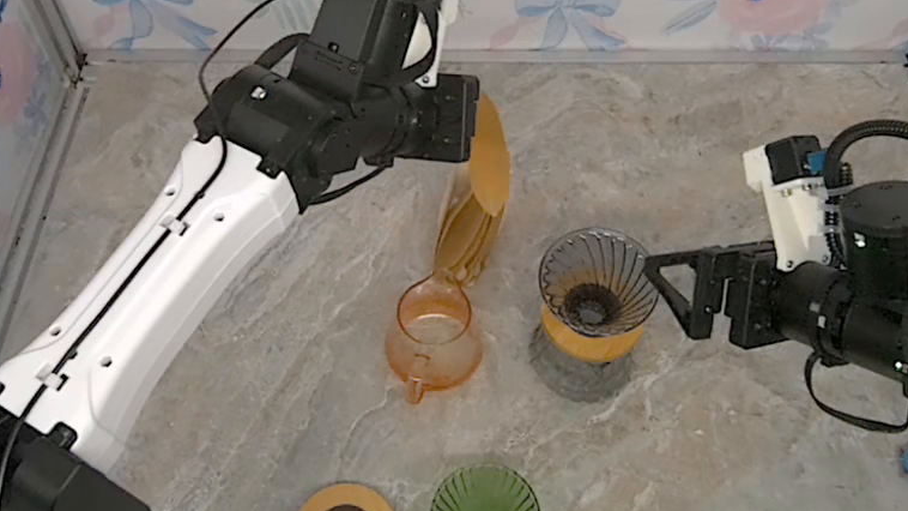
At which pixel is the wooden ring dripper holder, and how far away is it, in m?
(617, 344), 0.857 m
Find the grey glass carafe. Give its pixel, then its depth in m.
(576, 379), 0.899 m
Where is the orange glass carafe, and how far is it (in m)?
(435, 337), 0.978 m
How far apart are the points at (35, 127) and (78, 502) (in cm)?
89.6
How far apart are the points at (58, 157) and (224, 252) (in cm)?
78.1
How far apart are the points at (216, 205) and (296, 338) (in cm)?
50.9
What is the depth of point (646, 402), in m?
0.929
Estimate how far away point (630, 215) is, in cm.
108.8
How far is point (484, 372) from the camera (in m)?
0.945
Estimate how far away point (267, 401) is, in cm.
92.7
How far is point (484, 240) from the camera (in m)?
0.988
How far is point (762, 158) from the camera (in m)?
0.647
